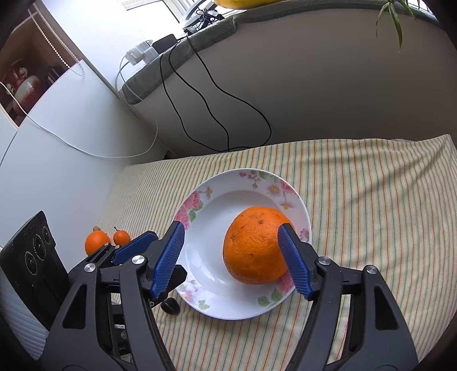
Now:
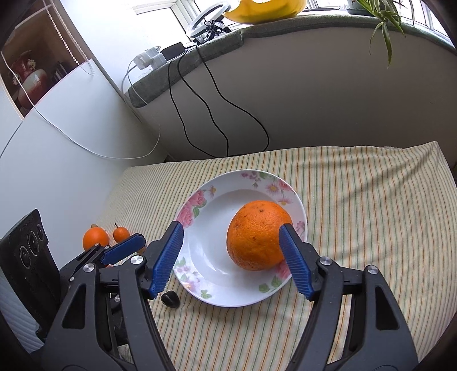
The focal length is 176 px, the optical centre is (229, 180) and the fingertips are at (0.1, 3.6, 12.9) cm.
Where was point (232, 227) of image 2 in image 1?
[228, 238]
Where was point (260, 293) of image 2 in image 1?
[259, 307]
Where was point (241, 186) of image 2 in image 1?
[240, 186]
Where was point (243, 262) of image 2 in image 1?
[240, 278]
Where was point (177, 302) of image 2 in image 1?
[177, 309]
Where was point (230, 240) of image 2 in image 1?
[226, 253]
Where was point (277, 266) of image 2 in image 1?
[277, 280]
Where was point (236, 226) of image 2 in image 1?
[233, 238]
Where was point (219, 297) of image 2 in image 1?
[217, 308]
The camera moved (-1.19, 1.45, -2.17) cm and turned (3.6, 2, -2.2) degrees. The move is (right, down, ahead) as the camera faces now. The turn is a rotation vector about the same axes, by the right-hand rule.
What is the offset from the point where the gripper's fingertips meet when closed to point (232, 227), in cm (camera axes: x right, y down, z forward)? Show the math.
Match in image 1: (228, 238)
Lens distortion: small
With the camera's turn undone = (228, 238) rotated by (-3.6, -2, 2.2) degrees = (219, 250)
Parallax in y = 250 - 227 = 23 px
Pixels from centre = 250 - 180 = 70 px
Depth = (focal length * move down - pixels from centre * move ahead) / parallax = (176 * 1.45 - 70 * (-2.17)) / 23 = (255.2 - (-151.9)) / 23 = 407.1 / 23 = 17.7 cm
Right of the camera ≈ 0.3 cm
Down from the camera ≈ 4.9 cm
From the fingertips = (right, down, depth) - fingertips = (0.3, 4.9, 17.7) - (0.1, 3.6, 12.9) = (0.2, 1.3, 4.8) cm
Would the fingertips close on that exact spot? no
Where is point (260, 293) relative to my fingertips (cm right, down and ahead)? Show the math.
Match in image 1: (259, 307)
Lens distortion: too large to triangulate
Estimated depth ≈ 14.4 cm
Right of the camera ≈ 3.0 cm
Down from the camera ≈ 11.1 cm
From the fingertips = (right, down, depth) - fingertips = (3.0, 11.1, 14.4) - (0.1, 3.6, 12.9) = (2.9, 7.5, 1.5) cm
Would the fingertips close on that exact spot? no
